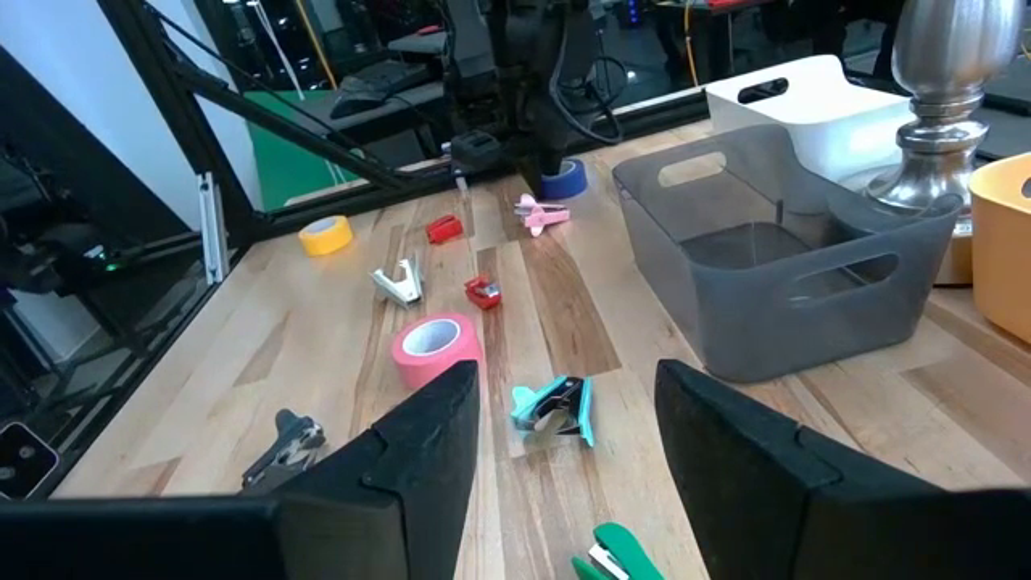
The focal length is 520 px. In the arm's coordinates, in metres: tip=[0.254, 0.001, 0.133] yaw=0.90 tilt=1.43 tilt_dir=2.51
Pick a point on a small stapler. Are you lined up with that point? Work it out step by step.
Small stapler: pixel (564, 395)
Spot straight below the gripper: below the image
Gap right in the image ≈ -0.023 m
Gap up in the image ≈ 0.151 m
Image right, in the arm's axes = (cos(yaw), sin(yaw)) = (cos(0.90), sin(0.90)) = (0.622, 0.783)
Image up, in the arm's axes = (-sin(yaw), cos(yaw)) = (-0.783, 0.622)
Move = gap right × image right + gap up × image up = -0.023 × (0.622, 0.783) + 0.151 × (-0.783, 0.622) = (-0.133, 0.076) m
Goal = tip + move = (0.254, 0.001) + (-0.133, 0.076) = (0.121, 0.077) m
Distance to move = √((-0.133)² + 0.076²) = 0.153 m
Lined up (within 0.02 m)? 0.153 ≥ 0.02, so no
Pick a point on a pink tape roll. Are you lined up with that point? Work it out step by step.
Pink tape roll: pixel (438, 343)
Spot straight below the gripper: below the image
Gap right in the image ≈ -0.112 m
Gap up in the image ≈ 0.229 m
Image right, in the arm's axes = (cos(yaw), sin(yaw)) = (cos(0.90), sin(0.90)) = (0.622, 0.783)
Image up, in the arm's axes = (-sin(yaw), cos(yaw)) = (-0.783, 0.622)
Move = gap right × image right + gap up × image up = -0.112 × (0.622, 0.783) + 0.229 × (-0.783, 0.622) = (-0.249, 0.055) m
Goal = tip + move = (0.254, 0.001) + (-0.249, 0.055) = (0.005, 0.056) m
Distance to move = √((-0.249)² + 0.055²) = 0.255 m
Lined up (within 0.02 m)? 0.255 ≥ 0.02, so no
